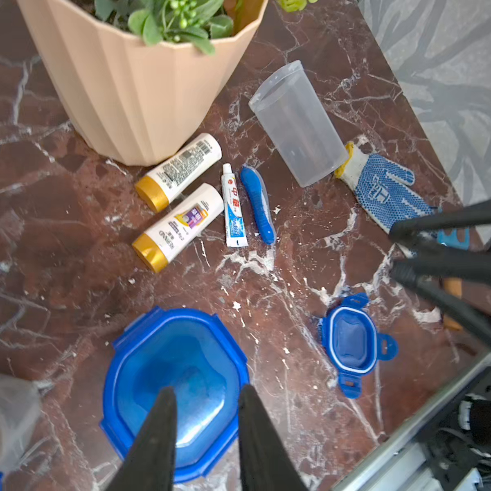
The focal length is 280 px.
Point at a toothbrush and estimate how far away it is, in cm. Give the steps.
Location: (251, 178)
Edge pixels: (246, 166), (274, 243)
Size in the image = sqrt((274 - 246)**2 + (243 - 166)**2) = 82 px
Real size ~ 10.5 cm
Distance = focal length * real size / size in the image = 280 * 10.5 / 82 = 35.9 cm
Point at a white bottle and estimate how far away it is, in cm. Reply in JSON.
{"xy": [163, 183], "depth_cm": 32.3}
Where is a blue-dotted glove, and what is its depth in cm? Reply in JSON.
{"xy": [379, 179], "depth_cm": 46.8}
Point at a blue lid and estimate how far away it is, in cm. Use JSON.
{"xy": [177, 348], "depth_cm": 16.3}
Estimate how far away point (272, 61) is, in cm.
47.0
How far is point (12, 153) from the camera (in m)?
0.303
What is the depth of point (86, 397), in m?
0.268
